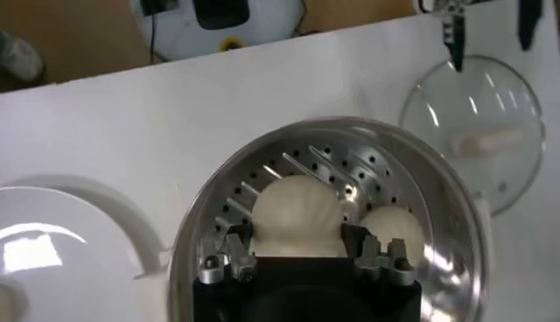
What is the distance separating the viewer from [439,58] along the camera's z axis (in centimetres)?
49.6

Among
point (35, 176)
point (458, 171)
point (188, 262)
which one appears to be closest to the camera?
point (188, 262)

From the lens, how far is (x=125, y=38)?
3.529ft

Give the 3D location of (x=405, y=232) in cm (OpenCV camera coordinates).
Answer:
(12.6, 7.2, 29.5)

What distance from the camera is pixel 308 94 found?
463mm

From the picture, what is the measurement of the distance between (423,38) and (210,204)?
17.77 inches

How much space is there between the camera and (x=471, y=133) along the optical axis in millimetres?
505

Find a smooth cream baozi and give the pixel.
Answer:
[297,214]

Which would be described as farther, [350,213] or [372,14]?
[372,14]

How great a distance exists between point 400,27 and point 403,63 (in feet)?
0.200

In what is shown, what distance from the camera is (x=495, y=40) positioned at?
1.659 ft

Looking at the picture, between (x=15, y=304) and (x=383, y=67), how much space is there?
0.663 meters

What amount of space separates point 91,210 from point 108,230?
0.123 feet

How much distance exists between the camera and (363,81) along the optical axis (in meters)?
0.477

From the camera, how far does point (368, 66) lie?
1.566 ft

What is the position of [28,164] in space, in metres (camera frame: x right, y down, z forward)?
(-0.363, 0.004, 0.404)

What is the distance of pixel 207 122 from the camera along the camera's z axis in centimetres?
44.0

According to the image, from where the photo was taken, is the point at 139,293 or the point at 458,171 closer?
the point at 139,293
